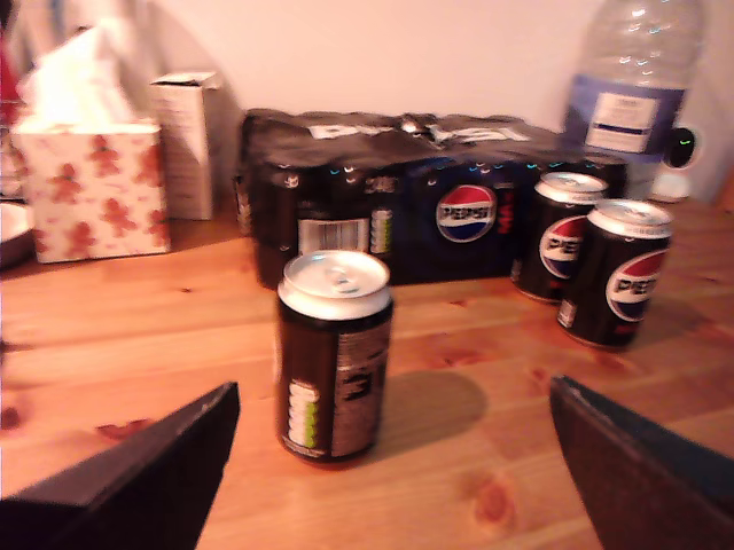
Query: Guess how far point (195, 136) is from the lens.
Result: Roughly 56.7 centimeters
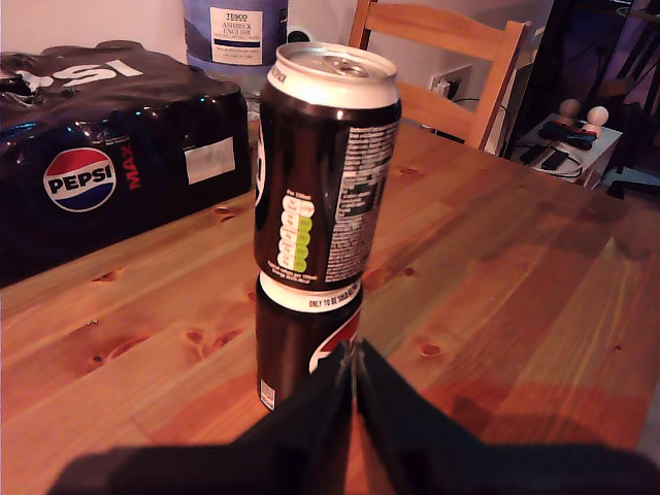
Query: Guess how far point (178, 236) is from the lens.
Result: Roughly 47.3 centimeters
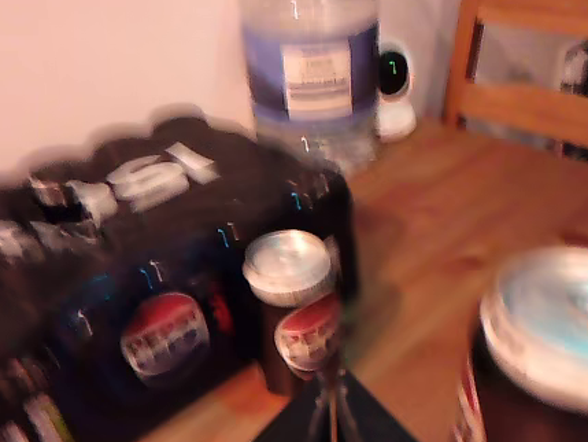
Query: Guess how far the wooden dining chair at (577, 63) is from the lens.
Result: Roughly 138.2 centimeters
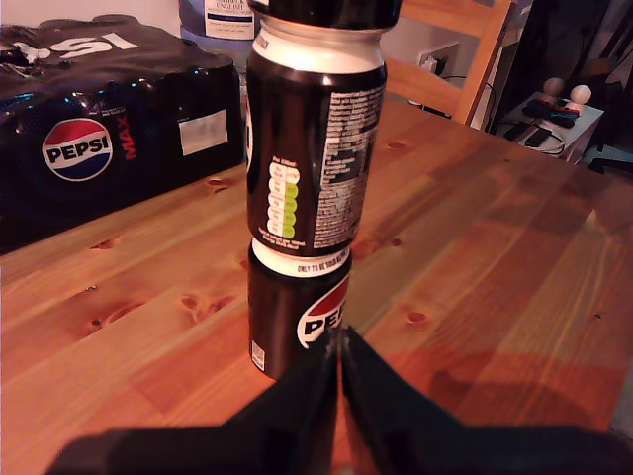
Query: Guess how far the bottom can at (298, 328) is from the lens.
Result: Roughly 27.4 centimeters
